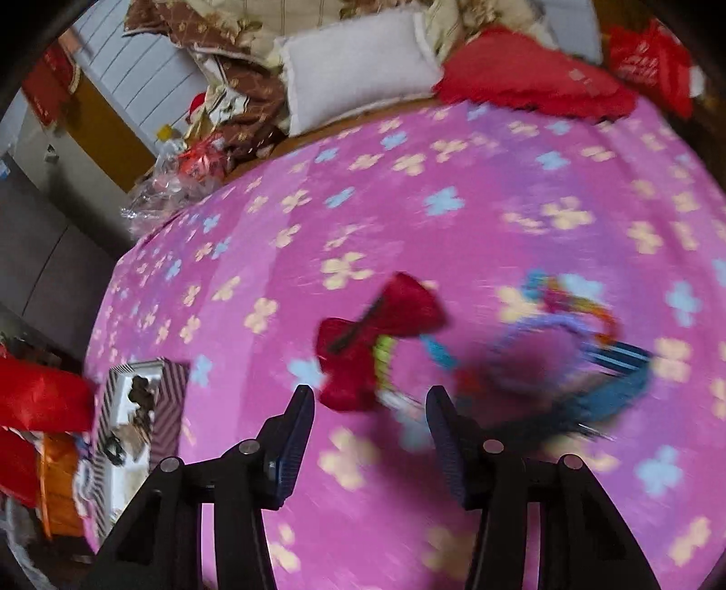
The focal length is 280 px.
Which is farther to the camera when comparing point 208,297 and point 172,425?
point 208,297

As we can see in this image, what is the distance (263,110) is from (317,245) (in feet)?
1.900

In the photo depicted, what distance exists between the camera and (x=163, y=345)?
12.94 inches

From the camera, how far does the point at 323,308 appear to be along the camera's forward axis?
242 millimetres

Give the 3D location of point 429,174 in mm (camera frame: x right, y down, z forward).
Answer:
(72, -166, 278)

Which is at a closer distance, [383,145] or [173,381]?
[173,381]

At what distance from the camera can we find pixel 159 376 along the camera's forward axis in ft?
0.935

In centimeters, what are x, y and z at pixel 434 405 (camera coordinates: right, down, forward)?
(2.8, 3.4, 10.8)

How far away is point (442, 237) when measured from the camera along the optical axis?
23.1 centimetres

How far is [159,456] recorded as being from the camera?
20.6 centimetres

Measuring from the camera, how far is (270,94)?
1.757 ft

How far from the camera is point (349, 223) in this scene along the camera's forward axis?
0.283m

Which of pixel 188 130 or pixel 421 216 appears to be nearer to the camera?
pixel 421 216

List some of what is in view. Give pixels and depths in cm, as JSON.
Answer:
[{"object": "red bow", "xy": [404, 308], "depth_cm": 17.6}]

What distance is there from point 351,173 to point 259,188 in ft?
0.632

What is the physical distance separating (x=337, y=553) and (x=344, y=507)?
3.7cm

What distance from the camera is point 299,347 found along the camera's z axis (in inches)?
9.16

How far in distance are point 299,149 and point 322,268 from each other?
34.5 cm
